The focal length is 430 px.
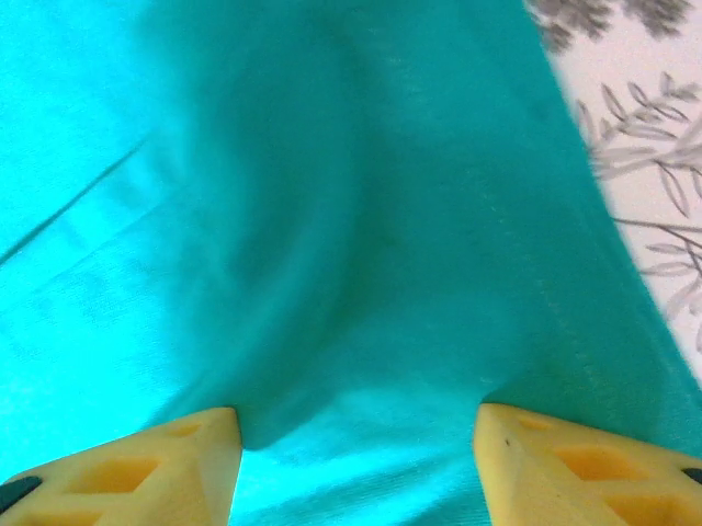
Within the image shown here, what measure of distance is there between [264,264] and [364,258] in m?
0.02

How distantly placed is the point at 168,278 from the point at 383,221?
0.185 feet

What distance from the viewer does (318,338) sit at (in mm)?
101

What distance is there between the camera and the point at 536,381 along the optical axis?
0.313 ft

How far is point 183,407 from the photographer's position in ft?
0.37

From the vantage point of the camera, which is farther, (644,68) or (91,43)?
(91,43)

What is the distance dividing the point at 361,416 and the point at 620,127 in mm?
82

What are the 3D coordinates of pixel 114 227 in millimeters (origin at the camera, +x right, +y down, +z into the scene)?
(-61, -9, 108)

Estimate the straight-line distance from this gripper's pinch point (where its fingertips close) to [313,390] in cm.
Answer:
1.6

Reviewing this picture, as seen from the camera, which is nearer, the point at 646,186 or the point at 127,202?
the point at 646,186

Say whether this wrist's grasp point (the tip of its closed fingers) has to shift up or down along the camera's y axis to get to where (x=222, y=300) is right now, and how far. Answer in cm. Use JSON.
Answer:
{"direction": "up", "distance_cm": 2.6}

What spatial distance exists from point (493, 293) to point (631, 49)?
51mm

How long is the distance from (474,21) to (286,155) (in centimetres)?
4.6

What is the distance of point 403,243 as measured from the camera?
0.10 m

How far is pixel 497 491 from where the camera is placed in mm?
83

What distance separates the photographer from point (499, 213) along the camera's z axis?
9.0 cm

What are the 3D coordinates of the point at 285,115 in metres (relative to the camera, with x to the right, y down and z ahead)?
(-0.015, -0.033, 0.095)

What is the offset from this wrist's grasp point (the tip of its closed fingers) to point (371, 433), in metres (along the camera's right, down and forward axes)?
(0.003, 0.006, 0.011)

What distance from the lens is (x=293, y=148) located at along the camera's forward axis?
0.10 meters

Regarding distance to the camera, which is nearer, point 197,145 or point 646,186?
point 646,186

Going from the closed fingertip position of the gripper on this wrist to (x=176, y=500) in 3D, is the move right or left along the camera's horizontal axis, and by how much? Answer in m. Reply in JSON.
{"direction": "left", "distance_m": 0.028}

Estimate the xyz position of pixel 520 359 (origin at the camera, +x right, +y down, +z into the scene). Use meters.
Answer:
(0.037, 0.022, 0.095)

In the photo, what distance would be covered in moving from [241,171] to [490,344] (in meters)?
0.07

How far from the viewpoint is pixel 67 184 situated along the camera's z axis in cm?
10.9

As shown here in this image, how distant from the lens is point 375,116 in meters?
0.09
